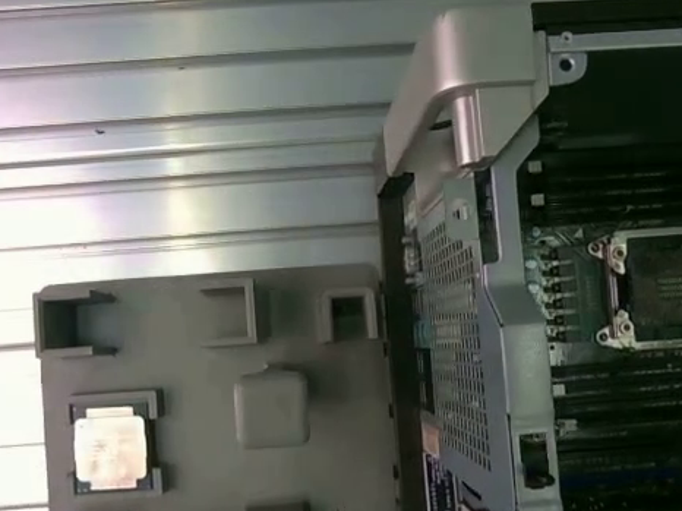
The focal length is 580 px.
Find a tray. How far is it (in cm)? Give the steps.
Position in the image: (195, 461)
Edges: (46, 452), (391, 425)
Span in the image = √((391 − 46)² + (452 − 425)²) = 346 px
Physical span ≈ 21.9 cm
Depth = focal length × physical span ÷ span in the image = 580 × 21.9 ÷ 346 = 36.7 cm
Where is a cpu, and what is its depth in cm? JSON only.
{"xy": [113, 450], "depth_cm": 35.0}
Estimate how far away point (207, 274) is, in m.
0.371
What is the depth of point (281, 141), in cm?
38.1
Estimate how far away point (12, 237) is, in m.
0.374
